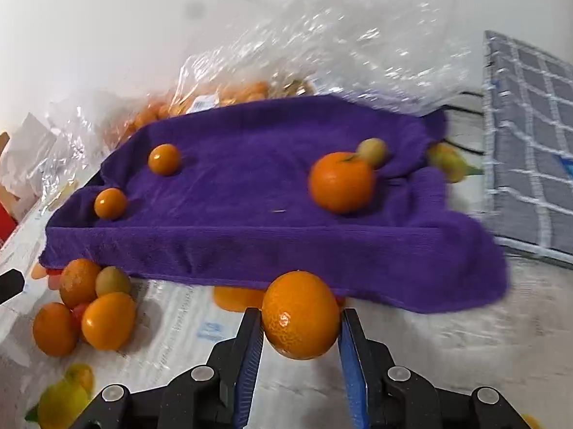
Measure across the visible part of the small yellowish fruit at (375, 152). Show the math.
Real size ≈ 2.3 cm
Edges: (361, 142), (385, 160)
Apparent size = √((385 − 361)² + (160 − 142)²) = 30 px
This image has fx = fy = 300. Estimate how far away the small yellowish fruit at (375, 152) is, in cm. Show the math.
Depth = focal length × real size ÷ apparent size = 300 × 2.3 ÷ 30 = 23.0 cm
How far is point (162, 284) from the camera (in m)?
0.191
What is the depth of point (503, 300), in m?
0.135
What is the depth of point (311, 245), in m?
0.148
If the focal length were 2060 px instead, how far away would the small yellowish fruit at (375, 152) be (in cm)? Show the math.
Depth = focal length × real size ÷ apparent size = 2060 × 2.3 ÷ 30 = 157.9 cm
